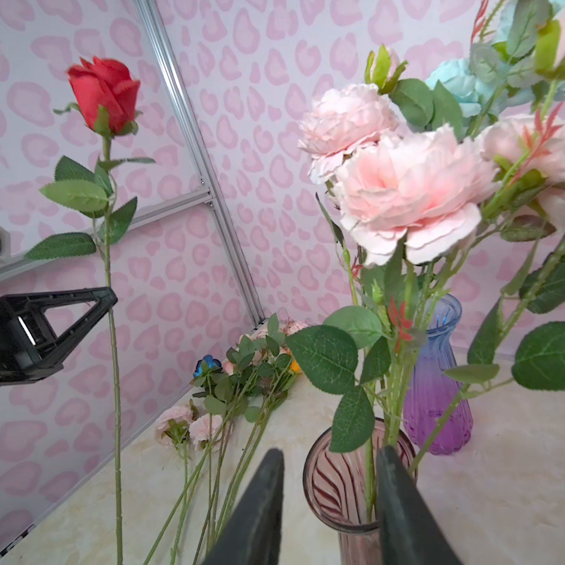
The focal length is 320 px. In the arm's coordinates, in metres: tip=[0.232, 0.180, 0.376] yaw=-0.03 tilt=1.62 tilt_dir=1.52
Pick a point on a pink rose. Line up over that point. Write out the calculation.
Pink rose: pixel (413, 185)
Spot straight below the gripper: below the picture
Offset right in the picture ≈ 0.054 m
Offset up in the picture ≈ 0.070 m
Picture right, in the arm's axes = (cos(yaw), sin(yaw)) = (cos(-0.03), sin(-0.03)) = (1.000, -0.030)
Picture up, in the arm's axes = (-sin(yaw), cos(yaw)) = (0.030, 1.000)
Move = offset right × picture right + offset up × picture up = 0.054 × (1.000, -0.030) + 0.070 × (0.030, 1.000) = (0.056, 0.068) m
Target = tip + move = (0.232, 0.180) + (0.056, 0.068) = (0.288, 0.248) m
Distance to move = √(0.056² + 0.068²) = 0.088 m
Lined up before moving (within 0.02 m)? 0.088 ≥ 0.02, so no
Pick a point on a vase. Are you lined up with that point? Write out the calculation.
Vase: pixel (335, 472)
Spot straight below the gripper: below the picture
Offset right in the picture ≈ -0.034 m
Offset up in the picture ≈ 0.132 m
Picture right, in the arm's axes = (cos(yaw), sin(yaw)) = (cos(-0.03), sin(-0.03)) = (1.000, -0.030)
Picture up, in the arm's axes = (-sin(yaw), cos(yaw)) = (0.030, 1.000)
Move = offset right × picture right + offset up × picture up = -0.034 × (1.000, -0.030) + 0.132 × (0.030, 1.000) = (-0.030, 0.133) m
Target = tip + move = (0.232, 0.180) + (-0.030, 0.133) = (0.202, 0.313) m
Distance to move = √((-0.030)² + 0.133²) = 0.136 m
Lined up (within 0.02 m)? 0.136 ≥ 0.02, so no
